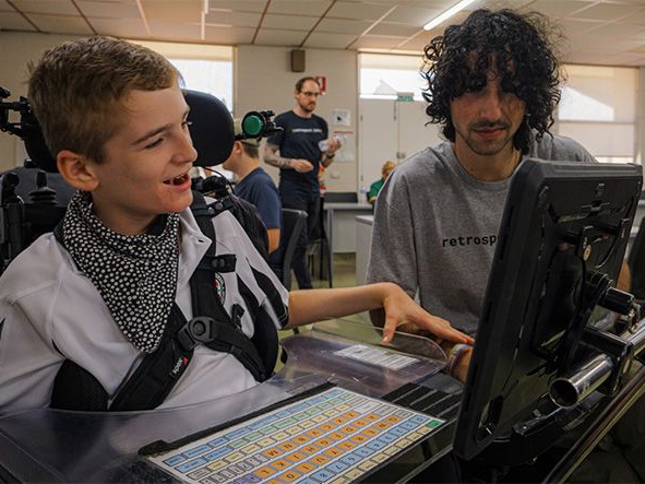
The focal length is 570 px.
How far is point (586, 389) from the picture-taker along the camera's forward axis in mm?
476

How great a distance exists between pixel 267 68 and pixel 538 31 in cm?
654

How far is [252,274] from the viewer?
1.07 metres

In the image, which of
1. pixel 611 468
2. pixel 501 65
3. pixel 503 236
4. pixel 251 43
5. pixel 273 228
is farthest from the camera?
pixel 251 43

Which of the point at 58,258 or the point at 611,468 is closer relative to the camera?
the point at 58,258

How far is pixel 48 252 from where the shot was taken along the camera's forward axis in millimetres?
827

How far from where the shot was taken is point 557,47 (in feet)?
4.74

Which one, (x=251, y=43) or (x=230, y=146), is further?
(x=251, y=43)

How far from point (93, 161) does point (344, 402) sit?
1.62 feet

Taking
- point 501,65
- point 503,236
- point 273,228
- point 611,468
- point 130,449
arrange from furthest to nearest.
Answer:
point 273,228 > point 501,65 > point 611,468 > point 130,449 > point 503,236

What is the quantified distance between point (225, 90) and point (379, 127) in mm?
2149

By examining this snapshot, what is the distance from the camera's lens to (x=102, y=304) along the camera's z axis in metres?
0.82

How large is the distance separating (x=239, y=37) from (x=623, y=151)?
6.08m

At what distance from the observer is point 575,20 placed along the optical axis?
604cm

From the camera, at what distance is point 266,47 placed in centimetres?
749

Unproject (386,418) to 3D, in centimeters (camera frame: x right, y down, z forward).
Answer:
(8, 22, 71)

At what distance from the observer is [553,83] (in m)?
1.36

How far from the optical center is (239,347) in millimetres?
946

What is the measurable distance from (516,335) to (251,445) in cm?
33

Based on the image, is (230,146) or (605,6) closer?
(230,146)

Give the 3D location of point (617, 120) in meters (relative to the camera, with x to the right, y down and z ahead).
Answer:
(4.58, -1.88, 8.60)

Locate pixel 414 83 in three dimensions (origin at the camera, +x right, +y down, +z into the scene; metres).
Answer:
(1.33, -2.28, 8.13)

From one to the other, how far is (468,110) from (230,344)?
2.50 ft
